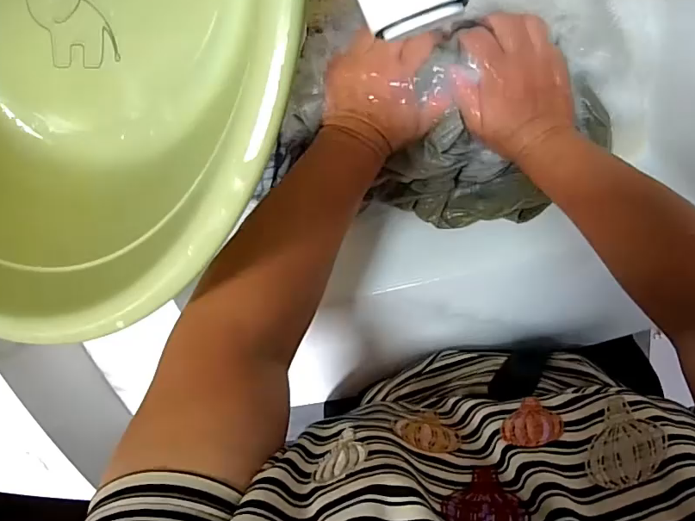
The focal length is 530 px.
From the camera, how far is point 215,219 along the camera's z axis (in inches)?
9.85

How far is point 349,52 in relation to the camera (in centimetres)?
42.0

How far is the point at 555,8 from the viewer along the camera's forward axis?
0.403 m

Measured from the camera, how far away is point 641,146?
47.1 cm

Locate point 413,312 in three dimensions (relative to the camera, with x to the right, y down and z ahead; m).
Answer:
(0.058, 0.046, 0.464)

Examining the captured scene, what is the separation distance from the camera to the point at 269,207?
1.289 ft

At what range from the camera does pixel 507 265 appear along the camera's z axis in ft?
1.516

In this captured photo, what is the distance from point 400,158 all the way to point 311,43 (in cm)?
13.2

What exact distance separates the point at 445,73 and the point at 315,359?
0.289m

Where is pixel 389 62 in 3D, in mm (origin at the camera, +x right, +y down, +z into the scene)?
(31, -161, 411)

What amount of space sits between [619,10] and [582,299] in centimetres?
27.3

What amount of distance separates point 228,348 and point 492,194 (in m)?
0.282

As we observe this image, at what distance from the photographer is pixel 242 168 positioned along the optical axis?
0.770 ft

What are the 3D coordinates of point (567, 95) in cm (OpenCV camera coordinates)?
(18.7, -14.2, 41.2)

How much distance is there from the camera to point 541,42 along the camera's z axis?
393 mm

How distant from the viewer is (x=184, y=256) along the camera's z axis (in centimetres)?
26.2
